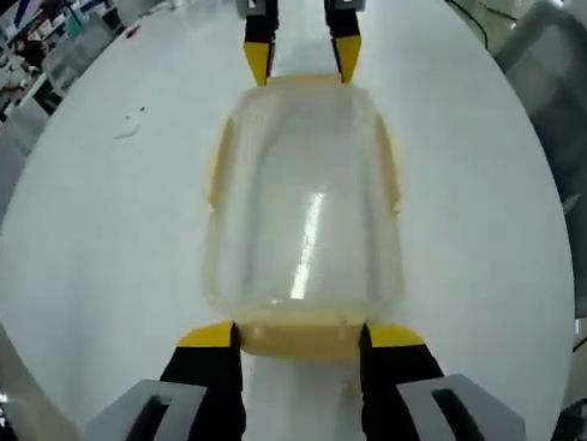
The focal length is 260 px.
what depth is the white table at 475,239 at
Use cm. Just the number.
17.7
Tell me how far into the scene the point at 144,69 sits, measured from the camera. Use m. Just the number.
0.408
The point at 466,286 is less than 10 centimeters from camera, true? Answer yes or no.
no
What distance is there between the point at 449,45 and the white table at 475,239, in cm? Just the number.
33.3
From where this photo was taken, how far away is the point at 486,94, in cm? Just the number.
23.2
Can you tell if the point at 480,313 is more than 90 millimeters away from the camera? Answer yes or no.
yes
